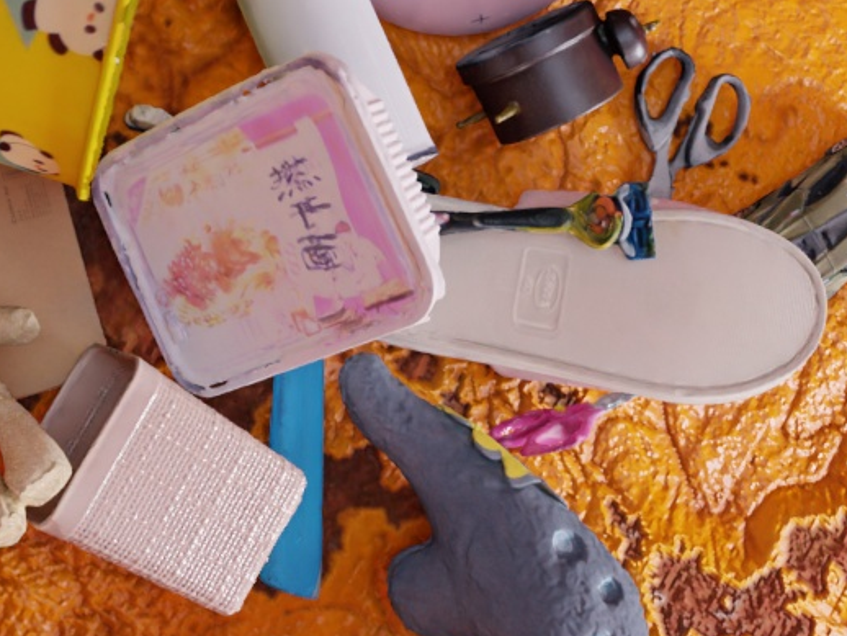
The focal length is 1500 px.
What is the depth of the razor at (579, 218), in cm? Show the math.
Edge pixels: (438, 220), (652, 220)
Real size across the line of sight ≈ 11.3 cm
Size in the image = 652 - 438 = 214 px
Distance = focal length × real size / size in the image = 1500 × 11.3 / 214 = 79.2 cm
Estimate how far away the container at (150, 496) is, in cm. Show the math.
Edge pixels: (42, 419), (273, 547)
Real size across the line of sight ≈ 13.0 cm
Size in the image = √((273 - 42)² + (547 - 419)²) = 264 px
Distance = focal length × real size / size in the image = 1500 × 13.0 / 264 = 73.9 cm
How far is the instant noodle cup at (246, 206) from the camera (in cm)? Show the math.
Edge pixels: (135, 297), (411, 166)
Real size across the line of sight ≈ 15.2 cm
Size in the image = √((411 - 135)² + (297 - 166)²) = 306 px
Distance = focal length × real size / size in the image = 1500 × 15.2 / 306 = 74.5 cm
